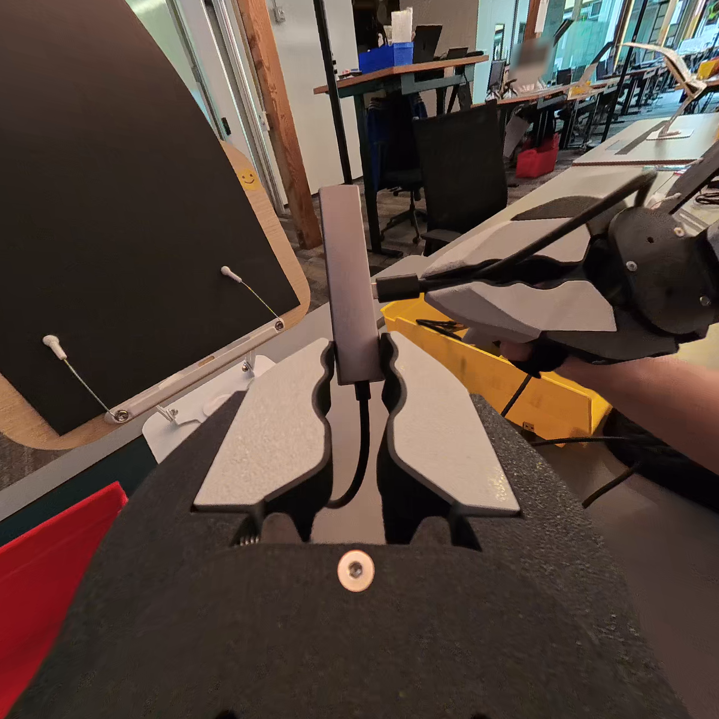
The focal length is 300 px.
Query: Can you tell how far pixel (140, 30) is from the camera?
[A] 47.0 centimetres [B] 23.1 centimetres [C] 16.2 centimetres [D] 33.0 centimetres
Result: [D]
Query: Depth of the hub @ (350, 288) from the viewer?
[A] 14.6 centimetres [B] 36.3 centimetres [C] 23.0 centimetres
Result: [A]
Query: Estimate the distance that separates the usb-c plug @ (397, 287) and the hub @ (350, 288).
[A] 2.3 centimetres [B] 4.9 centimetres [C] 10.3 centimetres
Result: [A]
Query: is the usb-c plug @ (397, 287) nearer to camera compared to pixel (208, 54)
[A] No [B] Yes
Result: [B]
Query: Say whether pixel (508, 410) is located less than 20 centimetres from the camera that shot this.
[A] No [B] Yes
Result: [A]
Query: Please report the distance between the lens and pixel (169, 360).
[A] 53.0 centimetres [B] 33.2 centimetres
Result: [B]
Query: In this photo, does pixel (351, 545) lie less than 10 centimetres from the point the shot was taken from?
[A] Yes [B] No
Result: [A]
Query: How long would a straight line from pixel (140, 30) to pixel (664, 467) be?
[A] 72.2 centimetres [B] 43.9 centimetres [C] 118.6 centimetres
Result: [A]
